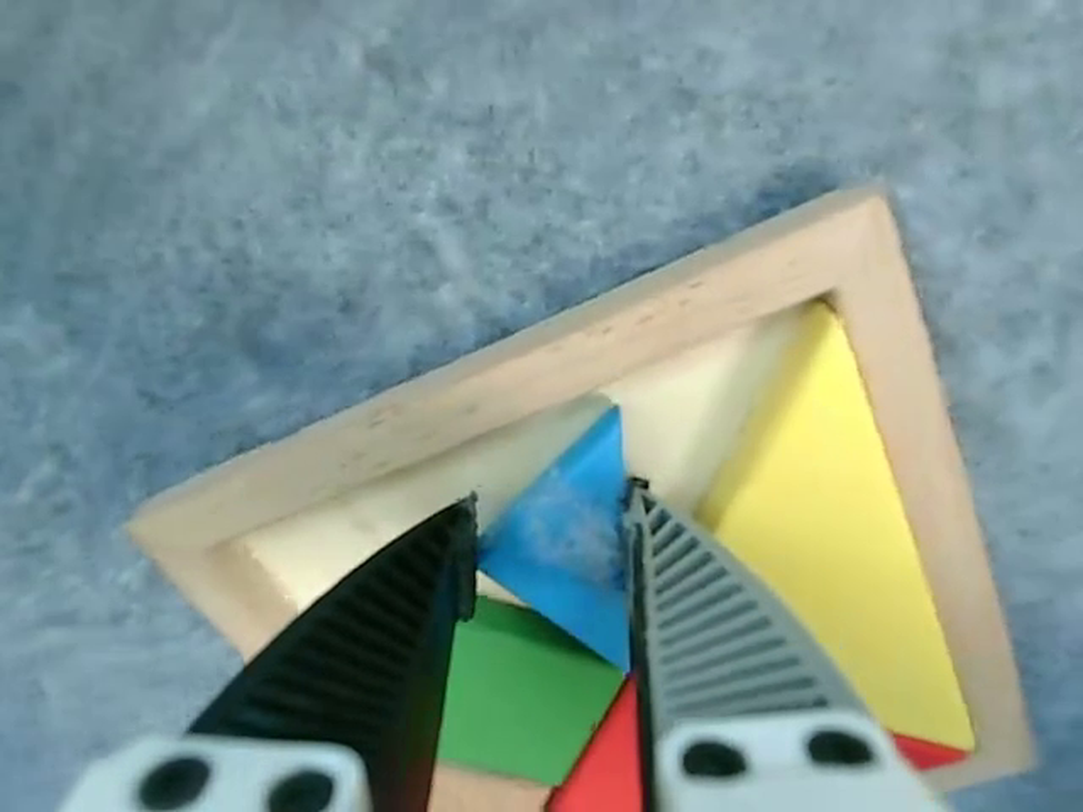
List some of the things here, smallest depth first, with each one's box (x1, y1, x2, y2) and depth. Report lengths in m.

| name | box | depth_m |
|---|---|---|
| yellow triangular block | [699, 304, 975, 749] | 0.113 |
| wooden tray | [129, 189, 1032, 809] | 0.128 |
| green block | [438, 599, 623, 785] | 0.134 |
| red block | [892, 734, 968, 770] | 0.139 |
| red block | [547, 677, 641, 812] | 0.142 |

